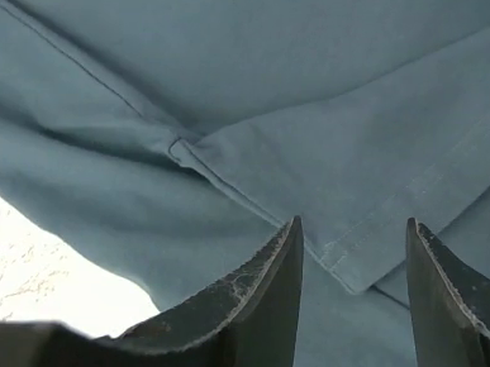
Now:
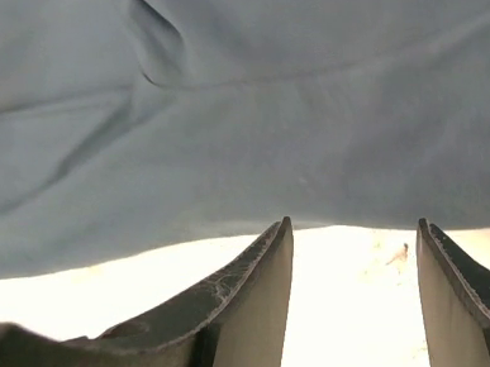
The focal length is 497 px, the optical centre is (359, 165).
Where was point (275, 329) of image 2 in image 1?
on the gripper
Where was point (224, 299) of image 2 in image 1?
on the gripper
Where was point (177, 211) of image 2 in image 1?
[150, 249]
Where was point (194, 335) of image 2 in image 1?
on the gripper
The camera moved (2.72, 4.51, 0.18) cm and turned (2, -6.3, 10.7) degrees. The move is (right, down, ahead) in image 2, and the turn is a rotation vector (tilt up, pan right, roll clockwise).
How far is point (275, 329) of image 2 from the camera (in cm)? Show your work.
Match in image 1: it moves with the camera, so can't triangulate
Depth by eye ≈ 11.6 cm
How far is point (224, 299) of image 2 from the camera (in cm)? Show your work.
Match in image 1: it moves with the camera, so can't triangulate
Depth by eye ≈ 8.8 cm
